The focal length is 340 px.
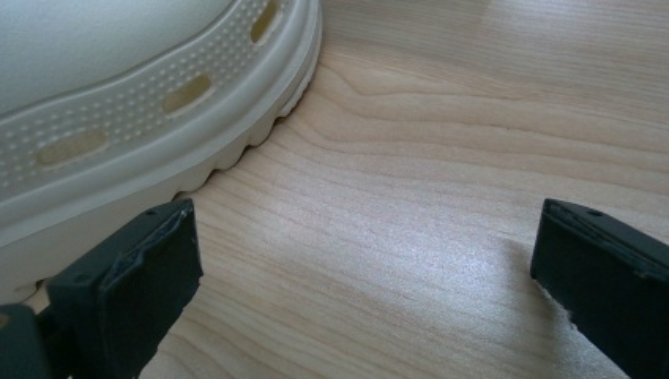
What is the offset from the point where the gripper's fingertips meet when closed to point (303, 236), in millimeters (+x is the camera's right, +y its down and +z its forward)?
(-19, 10, 6)

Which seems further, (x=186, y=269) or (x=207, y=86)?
(x=207, y=86)

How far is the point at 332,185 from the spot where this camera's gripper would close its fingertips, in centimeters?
1.8

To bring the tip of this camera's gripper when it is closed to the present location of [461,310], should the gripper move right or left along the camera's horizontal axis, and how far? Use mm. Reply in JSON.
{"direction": "right", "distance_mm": 28}

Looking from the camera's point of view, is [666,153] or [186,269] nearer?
[186,269]

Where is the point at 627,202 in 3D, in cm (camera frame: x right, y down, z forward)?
(9.1, 0.4, 10.6)

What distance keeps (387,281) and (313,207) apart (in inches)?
1.43

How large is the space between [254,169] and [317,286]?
52 mm

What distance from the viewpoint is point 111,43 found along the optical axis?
0.093 meters

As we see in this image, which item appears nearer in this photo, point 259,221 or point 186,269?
point 186,269

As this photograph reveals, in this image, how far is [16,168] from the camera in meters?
0.093

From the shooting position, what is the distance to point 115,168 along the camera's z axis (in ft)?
0.354

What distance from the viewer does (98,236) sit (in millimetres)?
114

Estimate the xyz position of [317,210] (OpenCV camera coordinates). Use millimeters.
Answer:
(-6, 8, 121)

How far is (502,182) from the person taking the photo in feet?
0.378

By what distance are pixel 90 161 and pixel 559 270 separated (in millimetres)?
130

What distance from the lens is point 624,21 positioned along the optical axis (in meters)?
0.138

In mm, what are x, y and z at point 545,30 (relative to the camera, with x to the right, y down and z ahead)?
(88, -66, 142)

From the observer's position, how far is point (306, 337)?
103 mm

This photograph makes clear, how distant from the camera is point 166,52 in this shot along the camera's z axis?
100 millimetres

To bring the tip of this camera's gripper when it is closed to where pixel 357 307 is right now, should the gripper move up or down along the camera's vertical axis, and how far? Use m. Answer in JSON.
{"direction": "down", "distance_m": 0.029}

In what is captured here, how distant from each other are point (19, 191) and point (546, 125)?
0.169m

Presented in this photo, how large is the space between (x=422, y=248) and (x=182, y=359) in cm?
8.2

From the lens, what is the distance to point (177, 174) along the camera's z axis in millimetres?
120
